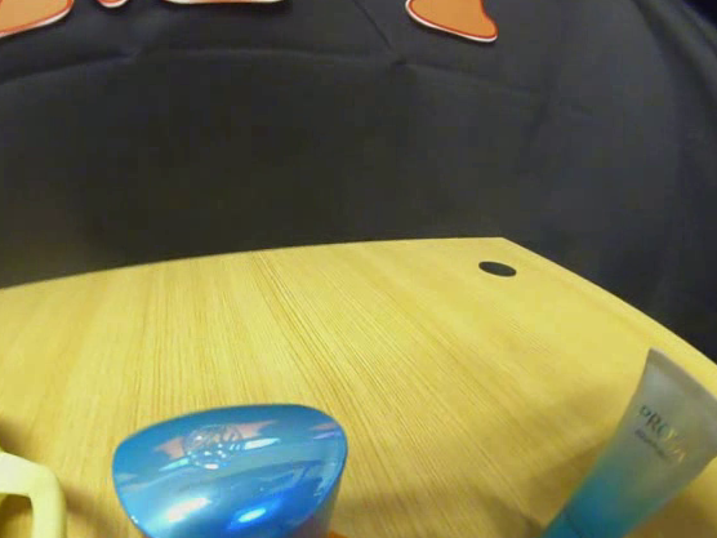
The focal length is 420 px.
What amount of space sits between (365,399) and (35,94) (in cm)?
51.6

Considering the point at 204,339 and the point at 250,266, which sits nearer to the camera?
the point at 204,339

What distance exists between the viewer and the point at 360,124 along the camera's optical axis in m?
0.53

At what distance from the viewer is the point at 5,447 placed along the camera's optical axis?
187 millimetres

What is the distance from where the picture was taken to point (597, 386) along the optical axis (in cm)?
33.0

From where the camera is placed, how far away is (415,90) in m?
0.54

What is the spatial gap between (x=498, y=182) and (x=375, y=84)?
11.23 inches

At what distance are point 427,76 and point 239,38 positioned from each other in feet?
0.86

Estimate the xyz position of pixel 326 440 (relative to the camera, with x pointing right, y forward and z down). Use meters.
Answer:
(-0.005, 0.080, 0.041)

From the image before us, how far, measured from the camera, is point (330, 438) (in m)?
0.08

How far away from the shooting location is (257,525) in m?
0.06

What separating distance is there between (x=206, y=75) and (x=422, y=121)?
0.30 metres

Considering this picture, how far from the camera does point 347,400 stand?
285 millimetres

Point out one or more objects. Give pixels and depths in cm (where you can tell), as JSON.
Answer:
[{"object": "blue bottle", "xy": [232, 511], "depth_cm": 6.2}, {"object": "wooden table", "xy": [355, 343], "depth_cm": 36.1}, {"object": "translucent blue tube", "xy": [632, 467]}]

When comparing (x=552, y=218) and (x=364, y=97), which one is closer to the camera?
(x=364, y=97)

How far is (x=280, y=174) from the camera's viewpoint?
20.41 inches

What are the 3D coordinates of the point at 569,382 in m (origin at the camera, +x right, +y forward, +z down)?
(0.199, 0.331, 0.101)

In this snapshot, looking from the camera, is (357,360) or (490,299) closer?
(357,360)
